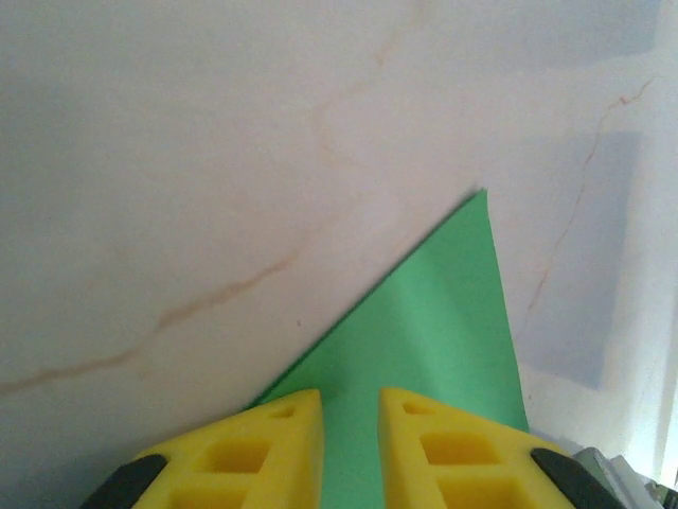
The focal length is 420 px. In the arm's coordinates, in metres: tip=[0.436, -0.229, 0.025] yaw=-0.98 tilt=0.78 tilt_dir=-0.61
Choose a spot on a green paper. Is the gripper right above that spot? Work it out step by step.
Green paper: pixel (429, 334)
Spot straight below the gripper: (337, 403)
Error right in the picture ~ 0.033 m
Error up in the picture ~ 0.008 m
Picture right, in the arm's axes = (cos(yaw), sin(yaw)) = (cos(-0.98), sin(-0.98)) = (0.557, -0.830)
Picture up, in the arm's axes = (-sin(yaw), cos(yaw)) = (0.830, 0.557)
Move = error right * picture right + error up * picture up = 0.033 * (0.557, -0.830) + 0.008 * (0.830, 0.557) = (0.025, -0.023) m
Target = tip + move = (0.436, -0.229) + (0.025, -0.023) = (0.461, -0.252) m
Distance to move = sqrt(0.025**2 + (-0.023)**2) = 0.034 m
Lined up (within 0.02 m)? 0.034 >= 0.02, so no
